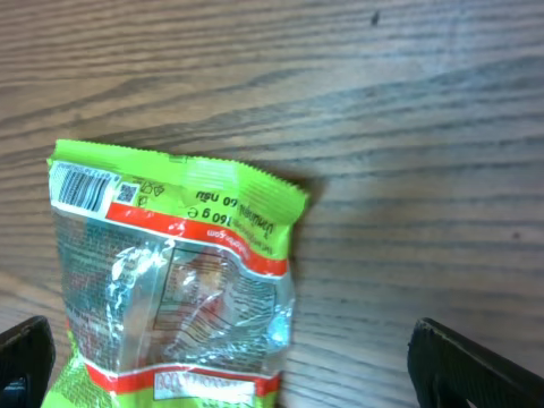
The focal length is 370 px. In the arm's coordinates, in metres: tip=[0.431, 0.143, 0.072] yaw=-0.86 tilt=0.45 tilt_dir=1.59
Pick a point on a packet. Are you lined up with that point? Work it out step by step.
Packet: at (172, 221)
Going straight down, the gripper lands at: (286, 262)
Error right in the picture ~ -0.046 m
Error up in the picture ~ 0.017 m
Picture right, in the arm's axes = (cos(yaw), sin(yaw)) = (cos(-0.86), sin(-0.86)) = (0.652, -0.758)
Picture up, in the arm's axes = (-sin(yaw), cos(yaw)) = (0.758, 0.652)
Move = error right * picture right + error up * picture up = -0.046 * (0.652, -0.758) + 0.017 * (0.758, 0.652) = (-0.017, 0.046) m
New position = tip + move = (0.431, 0.143) + (-0.017, 0.046) = (0.414, 0.189) m
Distance to move = sqrt((-0.017)**2 + 0.046**2) = 0.049 m
Lined up (within 0.02 m)? 0.049 >= 0.02, so no
